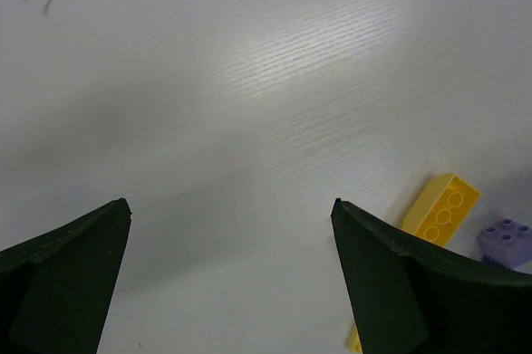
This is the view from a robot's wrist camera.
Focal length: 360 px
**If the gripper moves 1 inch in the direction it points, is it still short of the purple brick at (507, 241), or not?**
Yes.

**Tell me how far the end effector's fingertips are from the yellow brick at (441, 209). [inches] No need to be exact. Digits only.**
8

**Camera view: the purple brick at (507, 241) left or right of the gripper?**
right

